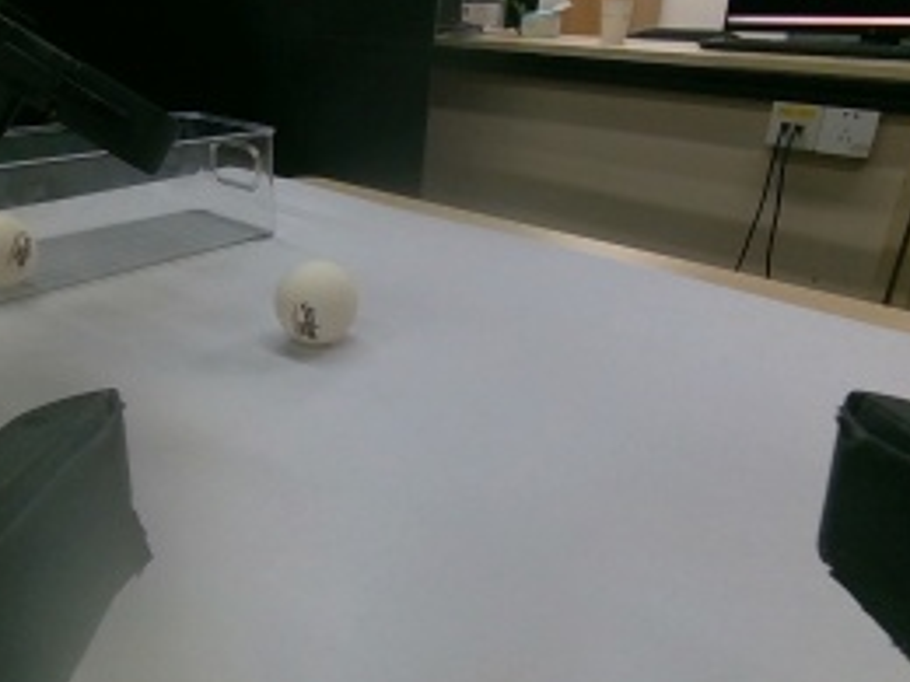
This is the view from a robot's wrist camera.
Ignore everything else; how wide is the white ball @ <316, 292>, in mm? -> 35
